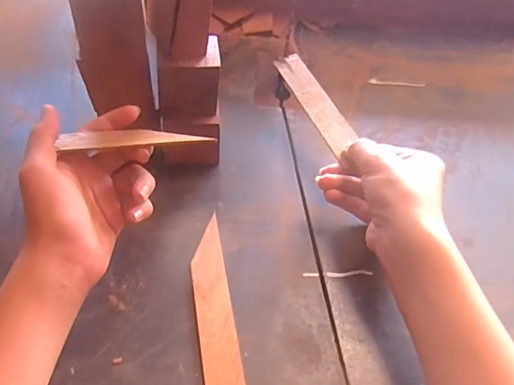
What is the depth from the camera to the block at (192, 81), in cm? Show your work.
Opposite edges: (209, 35), (209, 117)
Physical size parallel to the image plane ≈ 7.4 cm
Size in pixels = 117 − 35 = 82 px
Focal length ≈ 450 px
Depth = focal length × physical size / size in pixels = 450 × 7.4 / 82 = 40.6 cm
